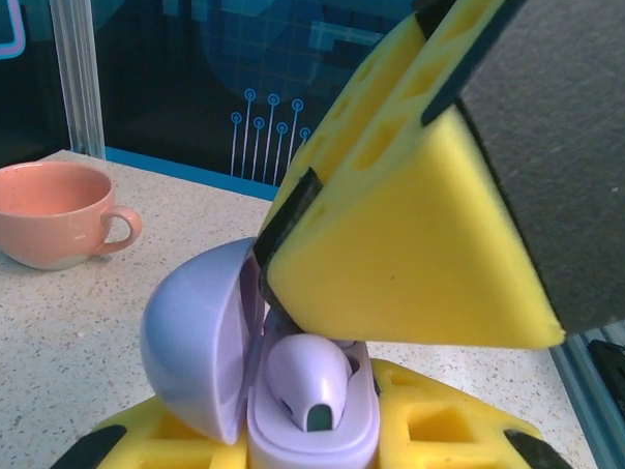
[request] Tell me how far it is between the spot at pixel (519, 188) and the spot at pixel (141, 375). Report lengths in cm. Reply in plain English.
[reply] Straight-line distance, the spot at pixel (519, 188) to the spot at pixel (141, 375): 33.3 cm.
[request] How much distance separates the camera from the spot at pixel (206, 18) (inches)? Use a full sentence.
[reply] Looking through the camera, the spot at pixel (206, 18) is about 21.9 in away.
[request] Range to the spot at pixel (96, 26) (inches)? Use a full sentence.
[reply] The estimated depth of the spot at pixel (96, 26) from the camera is 23.3 in.
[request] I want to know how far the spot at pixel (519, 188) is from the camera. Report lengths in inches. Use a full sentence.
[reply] Along the camera's viewing axis, the spot at pixel (519, 188) is 1.8 in out.
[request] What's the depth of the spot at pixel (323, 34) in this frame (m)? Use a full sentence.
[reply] From the lens, the spot at pixel (323, 34) is about 0.540 m away.
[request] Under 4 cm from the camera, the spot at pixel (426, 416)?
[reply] No.
